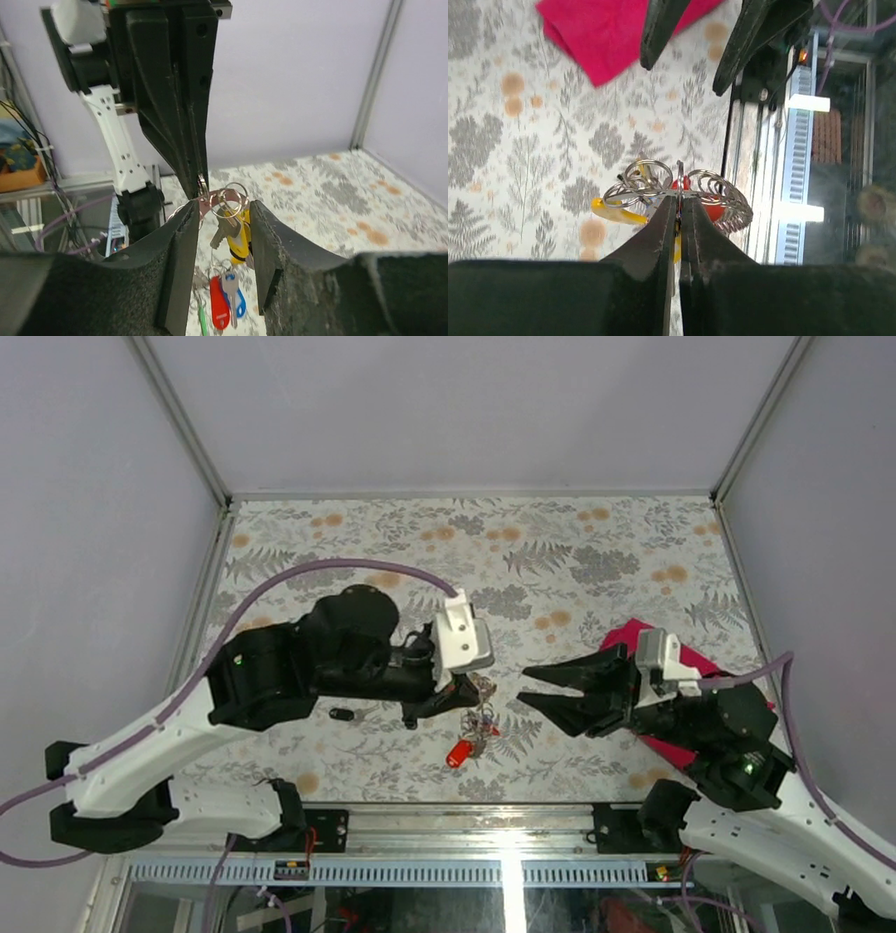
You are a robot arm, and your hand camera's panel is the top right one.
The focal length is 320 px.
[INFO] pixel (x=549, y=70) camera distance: 21.7 in.
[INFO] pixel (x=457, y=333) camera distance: 1.2 in.
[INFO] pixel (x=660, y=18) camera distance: 4.9 in.
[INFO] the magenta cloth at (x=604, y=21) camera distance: 21.0 in.
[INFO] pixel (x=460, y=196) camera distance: 20.4 in.
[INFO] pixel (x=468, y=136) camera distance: 21.2 in.
